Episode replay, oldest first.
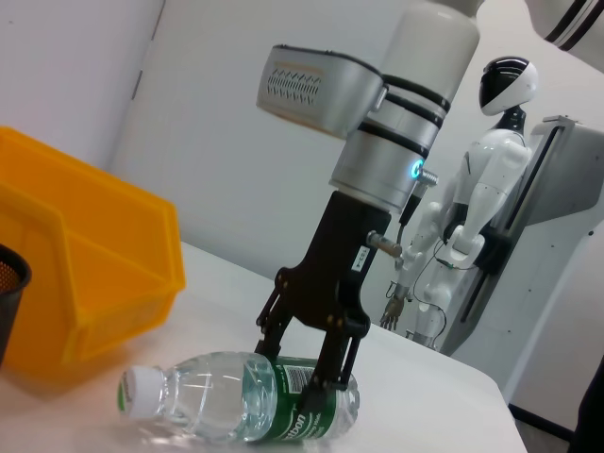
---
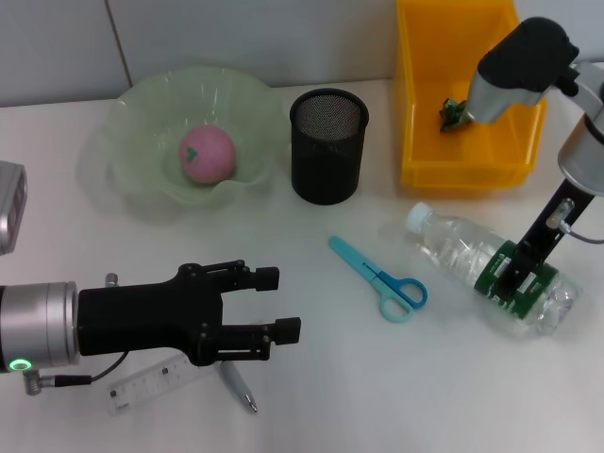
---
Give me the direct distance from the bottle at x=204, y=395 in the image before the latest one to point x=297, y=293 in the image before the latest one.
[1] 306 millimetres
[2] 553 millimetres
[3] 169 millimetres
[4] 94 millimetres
[4]
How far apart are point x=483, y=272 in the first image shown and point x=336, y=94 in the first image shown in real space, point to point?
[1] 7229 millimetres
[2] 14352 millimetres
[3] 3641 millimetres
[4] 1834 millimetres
[4]
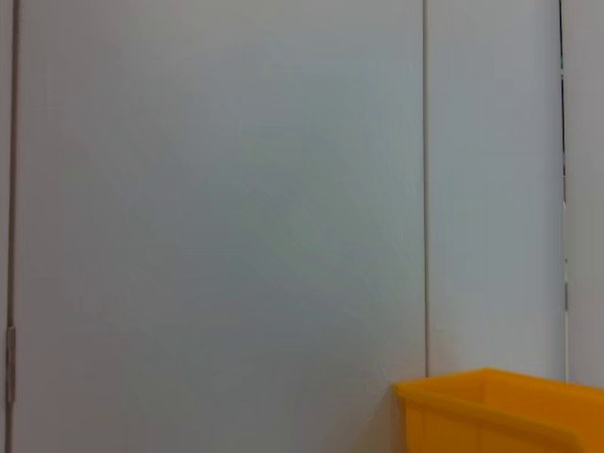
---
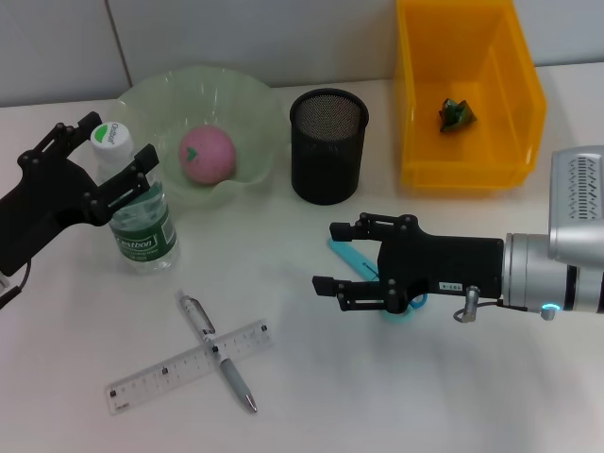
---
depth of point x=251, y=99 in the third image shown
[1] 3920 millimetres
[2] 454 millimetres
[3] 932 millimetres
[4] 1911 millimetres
[2]
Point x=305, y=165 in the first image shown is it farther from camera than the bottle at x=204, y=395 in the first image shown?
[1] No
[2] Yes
[2]
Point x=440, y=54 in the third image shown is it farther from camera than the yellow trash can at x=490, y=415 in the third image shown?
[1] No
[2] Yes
[2]
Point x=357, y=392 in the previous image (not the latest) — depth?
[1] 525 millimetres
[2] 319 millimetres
[1]
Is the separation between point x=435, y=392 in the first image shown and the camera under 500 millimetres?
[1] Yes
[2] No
[2]
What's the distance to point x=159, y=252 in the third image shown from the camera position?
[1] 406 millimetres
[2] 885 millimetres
[1]
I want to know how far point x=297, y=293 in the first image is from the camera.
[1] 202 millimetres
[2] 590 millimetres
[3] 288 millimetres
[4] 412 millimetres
[4]
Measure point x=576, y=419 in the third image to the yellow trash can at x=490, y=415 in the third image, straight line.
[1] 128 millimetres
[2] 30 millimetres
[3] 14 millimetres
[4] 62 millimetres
[1]
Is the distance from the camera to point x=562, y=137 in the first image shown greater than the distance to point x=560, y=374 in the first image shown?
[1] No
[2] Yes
[1]
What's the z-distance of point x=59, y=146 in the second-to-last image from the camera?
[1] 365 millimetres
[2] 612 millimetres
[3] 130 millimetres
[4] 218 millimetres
[1]
